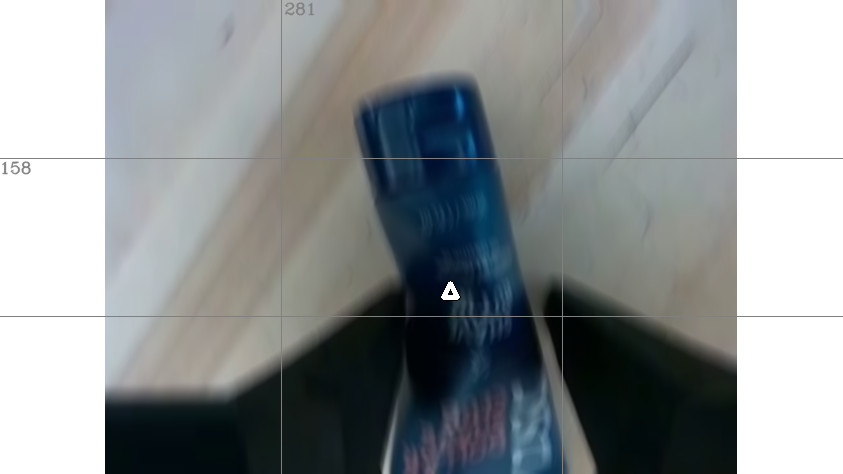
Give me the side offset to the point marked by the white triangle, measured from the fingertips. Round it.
Left: 0.01 m.
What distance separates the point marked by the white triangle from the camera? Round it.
0.08 m.
